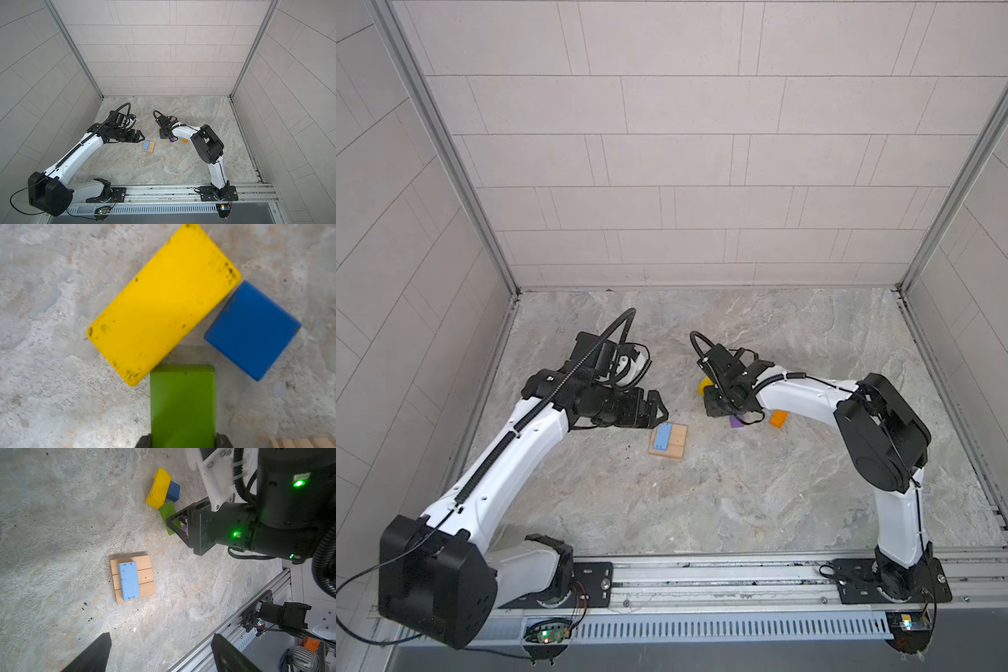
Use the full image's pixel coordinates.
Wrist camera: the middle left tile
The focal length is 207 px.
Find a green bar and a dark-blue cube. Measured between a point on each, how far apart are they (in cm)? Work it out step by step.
Green bar: pixel (182, 411), depth ≈ 9.3 cm
Dark-blue cube: pixel (251, 329), depth ≈ 8.7 cm
Offset in the image plane ≈ 4.5 cm
Depth offset = 9.3 - 8.7 = 0.6 cm
Distance = √(offset in the image plane² + depth offset²) = √(4.5² + 0.6²) = 4.5 cm
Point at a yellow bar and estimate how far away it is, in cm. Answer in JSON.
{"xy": [164, 302], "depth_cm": 7.8}
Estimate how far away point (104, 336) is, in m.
0.081
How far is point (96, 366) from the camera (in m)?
0.113
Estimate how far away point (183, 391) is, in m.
0.093
